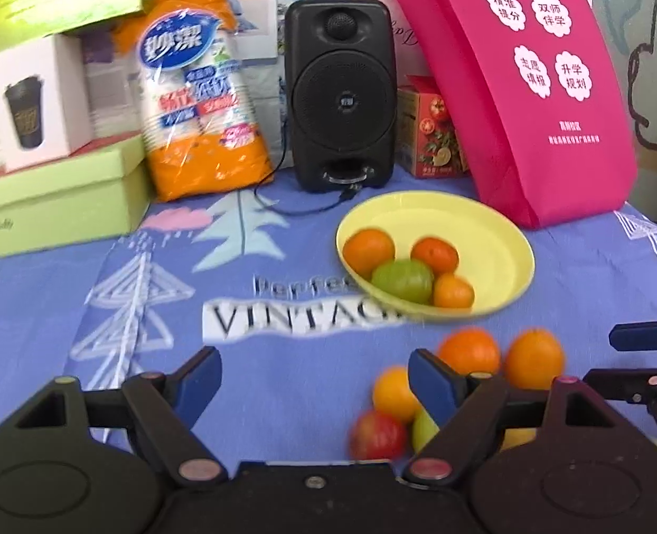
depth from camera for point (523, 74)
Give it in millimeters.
About 387 mm.
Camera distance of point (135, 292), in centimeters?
Its depth is about 30.6 cm.
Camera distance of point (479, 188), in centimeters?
42.3 cm.
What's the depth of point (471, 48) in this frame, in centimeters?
Depth: 35.7 cm.
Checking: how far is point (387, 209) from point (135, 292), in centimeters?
Somewhere around 26.3 cm.
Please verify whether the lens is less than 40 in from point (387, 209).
yes
